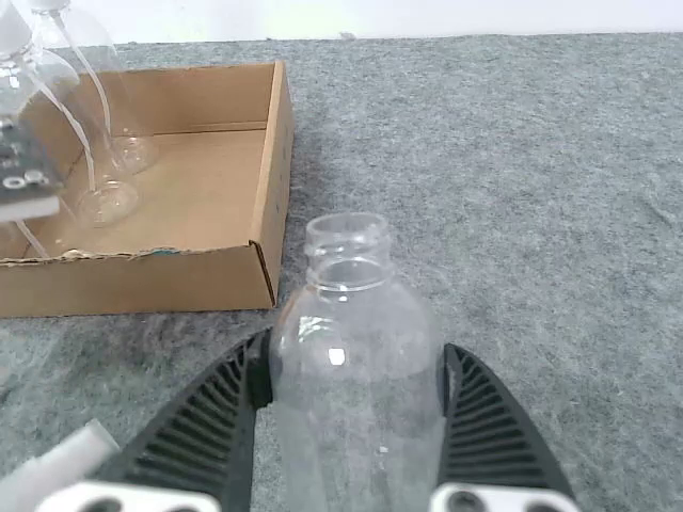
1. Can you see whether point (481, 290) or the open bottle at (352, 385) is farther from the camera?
Point (481, 290)
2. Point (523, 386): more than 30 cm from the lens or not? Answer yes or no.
No
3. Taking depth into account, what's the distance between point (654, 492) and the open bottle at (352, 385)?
14.4 cm
